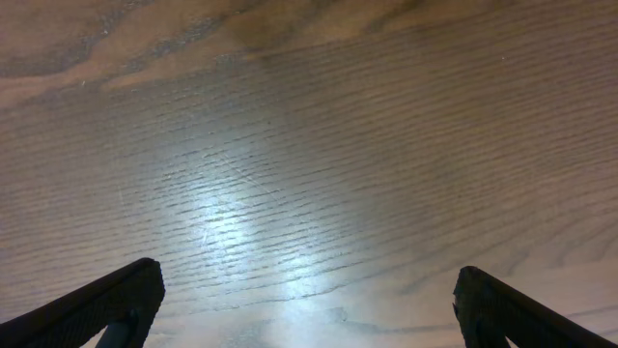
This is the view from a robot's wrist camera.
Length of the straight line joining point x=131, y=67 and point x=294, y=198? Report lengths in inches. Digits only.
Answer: 4.6
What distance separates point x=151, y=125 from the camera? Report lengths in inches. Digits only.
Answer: 7.0
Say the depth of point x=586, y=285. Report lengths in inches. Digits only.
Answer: 9.1
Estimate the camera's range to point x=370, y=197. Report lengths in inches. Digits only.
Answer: 7.8
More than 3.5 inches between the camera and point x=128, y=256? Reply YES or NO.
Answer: YES
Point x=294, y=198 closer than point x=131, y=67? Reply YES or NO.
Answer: NO
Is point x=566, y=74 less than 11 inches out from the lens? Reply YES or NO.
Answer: YES
